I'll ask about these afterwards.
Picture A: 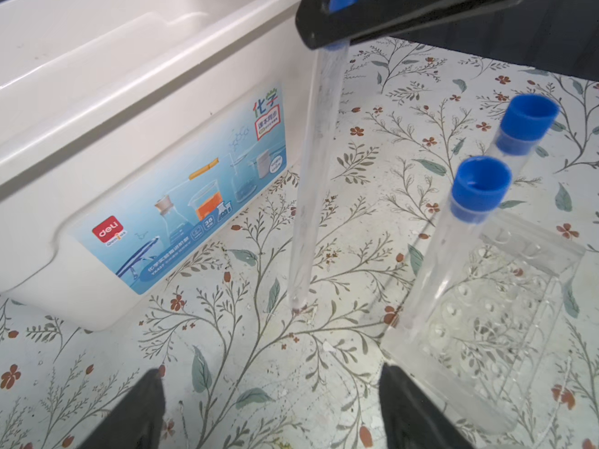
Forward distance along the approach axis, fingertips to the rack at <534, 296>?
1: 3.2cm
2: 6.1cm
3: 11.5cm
3
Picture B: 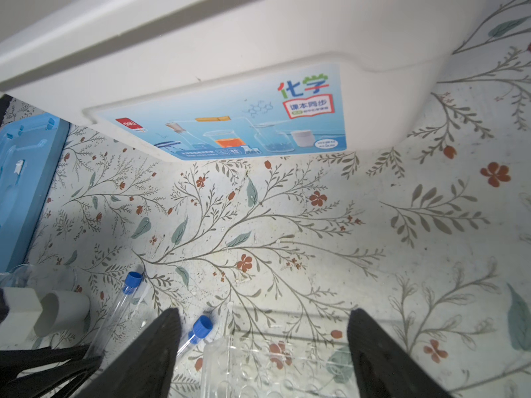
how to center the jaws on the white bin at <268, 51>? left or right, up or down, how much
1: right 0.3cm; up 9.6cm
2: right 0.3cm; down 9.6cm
1
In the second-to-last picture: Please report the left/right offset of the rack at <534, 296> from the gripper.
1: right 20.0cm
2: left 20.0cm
1
